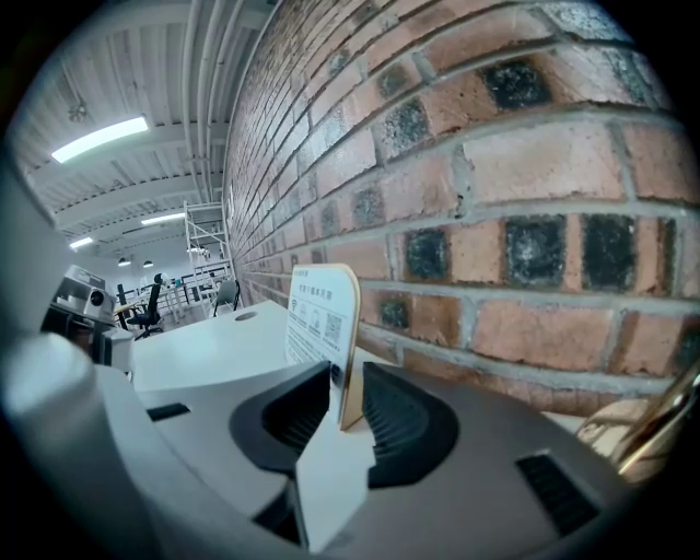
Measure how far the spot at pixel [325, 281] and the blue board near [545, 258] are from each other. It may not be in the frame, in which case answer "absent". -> absent
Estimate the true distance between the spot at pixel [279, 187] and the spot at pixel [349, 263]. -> 28.4 centimetres
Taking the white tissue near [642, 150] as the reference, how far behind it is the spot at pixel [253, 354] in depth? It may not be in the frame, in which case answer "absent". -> absent
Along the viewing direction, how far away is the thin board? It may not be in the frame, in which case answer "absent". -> 12.2 centimetres
